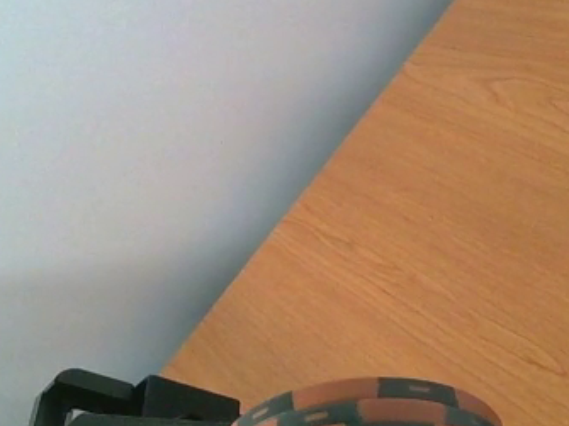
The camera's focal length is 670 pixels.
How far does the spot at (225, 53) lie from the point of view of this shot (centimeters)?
roughly 63.0 cm

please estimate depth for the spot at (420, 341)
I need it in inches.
roughly 19.0 in

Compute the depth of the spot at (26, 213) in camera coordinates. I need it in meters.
roughly 0.593 m

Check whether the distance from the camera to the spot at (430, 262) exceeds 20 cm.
yes

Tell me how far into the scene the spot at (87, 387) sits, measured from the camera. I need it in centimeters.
roughly 16.0 cm

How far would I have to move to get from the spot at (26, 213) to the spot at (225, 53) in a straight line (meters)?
roughly 0.223 m

